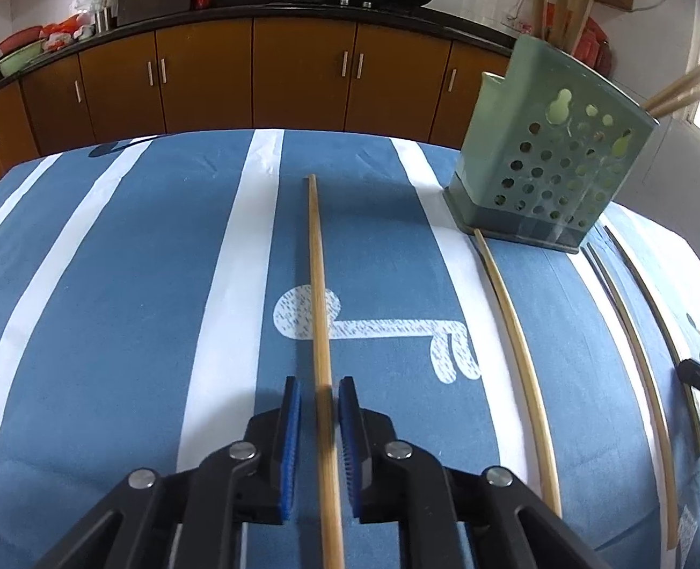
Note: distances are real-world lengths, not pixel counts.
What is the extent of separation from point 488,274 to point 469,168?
2.94 inches

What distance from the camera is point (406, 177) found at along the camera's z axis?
0.253 metres

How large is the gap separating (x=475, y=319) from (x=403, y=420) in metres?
0.071

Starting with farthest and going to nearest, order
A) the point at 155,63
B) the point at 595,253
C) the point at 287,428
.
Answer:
the point at 155,63
the point at 595,253
the point at 287,428

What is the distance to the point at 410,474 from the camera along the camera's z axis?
0.218 ft

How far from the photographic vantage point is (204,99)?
1.043 meters

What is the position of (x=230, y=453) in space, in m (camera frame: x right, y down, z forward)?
(-0.029, 0.042, 0.070)

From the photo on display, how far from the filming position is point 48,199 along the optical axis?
0.605 ft

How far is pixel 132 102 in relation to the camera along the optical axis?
0.967 meters

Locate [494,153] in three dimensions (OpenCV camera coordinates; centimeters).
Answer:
(8.8, -8.0, 17.6)

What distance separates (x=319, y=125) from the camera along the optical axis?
1222 millimetres

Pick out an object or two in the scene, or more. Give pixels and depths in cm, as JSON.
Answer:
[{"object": "green perforated utensil holder", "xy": [549, 172], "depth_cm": 17.9}, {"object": "long bamboo chopstick", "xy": [321, 301], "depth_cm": 15.3}]

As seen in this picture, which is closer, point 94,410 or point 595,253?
point 94,410

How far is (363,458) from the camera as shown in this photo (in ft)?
0.239

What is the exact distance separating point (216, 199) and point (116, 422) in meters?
0.151

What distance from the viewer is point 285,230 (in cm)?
18.7

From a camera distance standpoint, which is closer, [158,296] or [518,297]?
[158,296]

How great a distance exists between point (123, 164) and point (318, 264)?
0.208m
